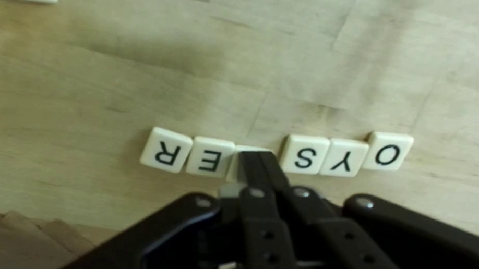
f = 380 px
Q1. I need the width of the tile at <167, 148>. Measure in millimeters. Tell me briefly.
A1. About 19 millimeters across.

Q2. How far away does the tile at <167, 148> sit from the point where this was shot? Measure in millimeters. Tell me briefly.
A2. Around 165 millimeters.

